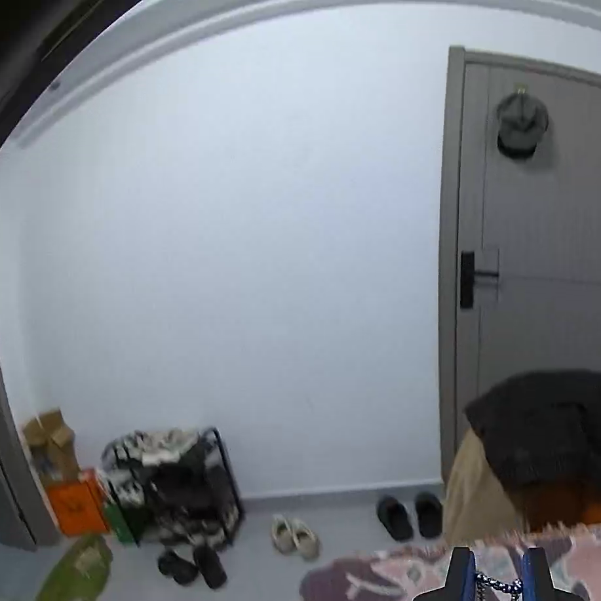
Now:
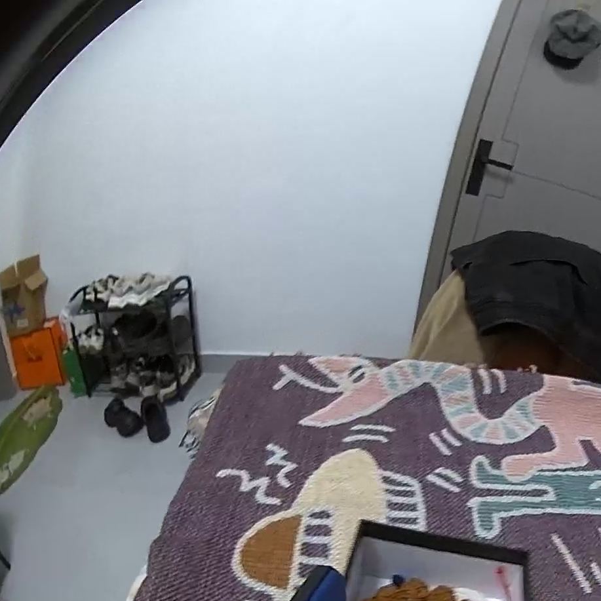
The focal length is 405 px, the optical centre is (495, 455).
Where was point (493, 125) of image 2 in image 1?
[470, 236]
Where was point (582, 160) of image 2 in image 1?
[562, 249]
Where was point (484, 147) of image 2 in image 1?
[467, 260]
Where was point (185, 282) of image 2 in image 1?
[212, 434]
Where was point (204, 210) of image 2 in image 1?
[216, 362]
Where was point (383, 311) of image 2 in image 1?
[407, 436]
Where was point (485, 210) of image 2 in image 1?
[483, 322]
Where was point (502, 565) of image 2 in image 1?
out of view
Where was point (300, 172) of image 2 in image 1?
[299, 315]
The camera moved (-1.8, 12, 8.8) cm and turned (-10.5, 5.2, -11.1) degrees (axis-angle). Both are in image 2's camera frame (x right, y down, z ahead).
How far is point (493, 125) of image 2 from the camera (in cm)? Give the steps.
In image 1: (470, 236)
Lens distortion: too large to triangulate
Depth by eye ≈ 113.4 cm
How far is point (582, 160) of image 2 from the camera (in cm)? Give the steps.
In image 1: (562, 249)
Lens distortion: too large to triangulate
Depth by eye ≈ 128.1 cm
